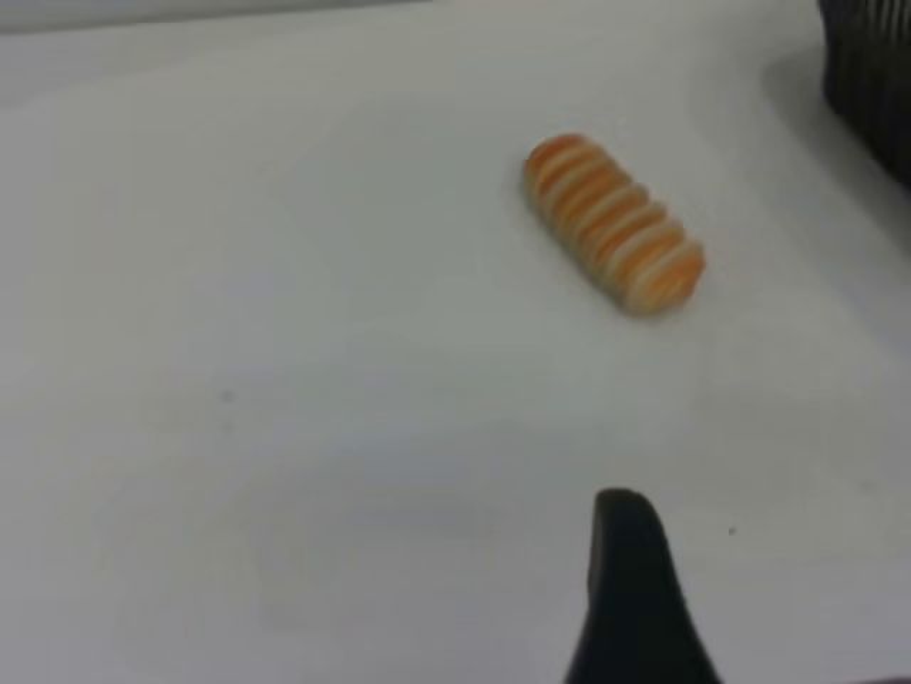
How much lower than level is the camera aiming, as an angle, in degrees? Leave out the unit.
56

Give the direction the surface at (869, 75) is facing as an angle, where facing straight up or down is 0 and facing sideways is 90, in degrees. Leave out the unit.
80

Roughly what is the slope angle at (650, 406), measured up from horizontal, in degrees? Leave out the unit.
0

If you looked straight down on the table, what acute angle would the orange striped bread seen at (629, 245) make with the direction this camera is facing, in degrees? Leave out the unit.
34

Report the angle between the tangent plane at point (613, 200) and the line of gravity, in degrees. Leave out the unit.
81

